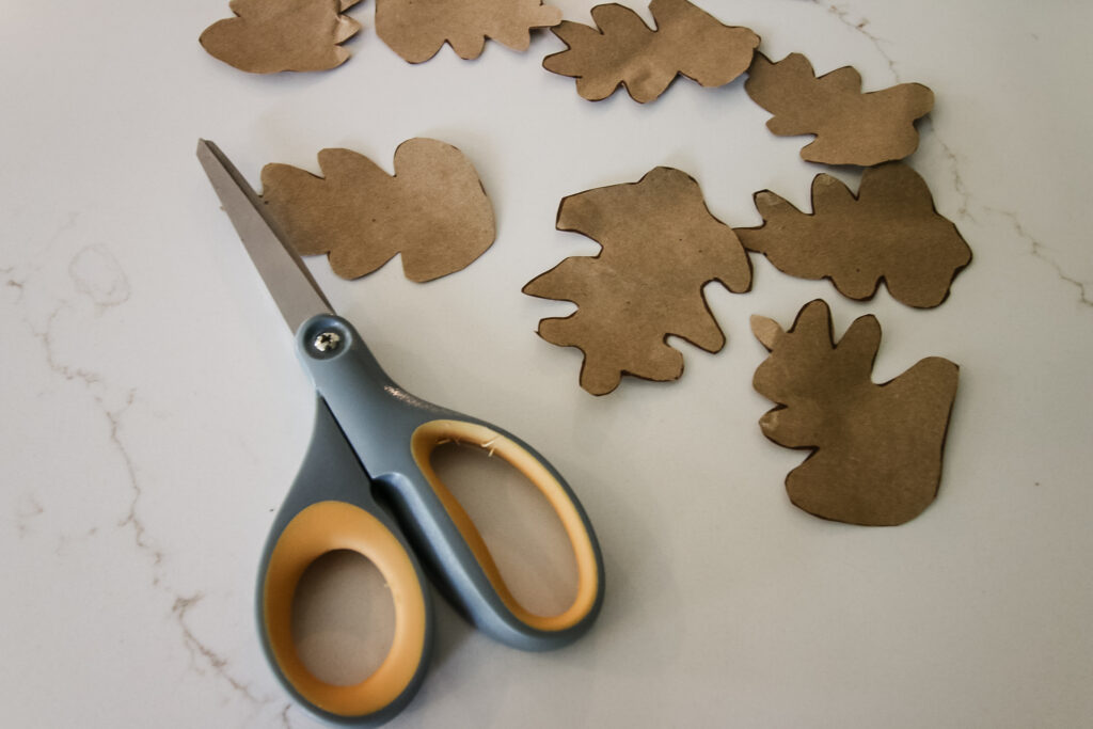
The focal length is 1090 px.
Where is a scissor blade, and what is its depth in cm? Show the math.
Pixel: (264, 241)
Opposite edges: (200, 139), (312, 316)
Size in the image = √((312 − 200)² + (316 − 139)²) = 209 px
Physical size ≈ 6.6 cm
Depth = focal length × physical size / size in the image = 1090 × 6.6 / 209 = 34.4 cm
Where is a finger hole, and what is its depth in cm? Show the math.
Pixel: (512, 526)
Opposite edges: (454, 443), (570, 604)
Size in the image = √((570 − 454)² + (604 − 443)²) = 198 px
Physical size ≈ 6.1 cm
Depth = focal length × physical size / size in the image = 1090 × 6.1 / 198 = 33.6 cm
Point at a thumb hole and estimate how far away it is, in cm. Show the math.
Pixel: (343, 618)
Opposite edges: (343, 550), (343, 685)
Size in the image = 685 − 550 = 135 px
Physical size ≈ 3.9 cm
Depth = focal length × physical size / size in the image = 1090 × 3.9 / 135 = 31.5 cm
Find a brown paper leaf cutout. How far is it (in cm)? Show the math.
Pixel: (384, 210)
Opposite edges: (263, 196), (492, 217)
Size in the image = √((492 − 263)² + (217 − 196)²) = 230 px
Physical size ≈ 8.1 cm
Depth = focal length × physical size / size in the image = 1090 × 8.1 / 230 = 38.4 cm
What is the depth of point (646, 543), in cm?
33.3
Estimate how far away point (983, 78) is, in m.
0.42
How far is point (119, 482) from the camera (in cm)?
33.8
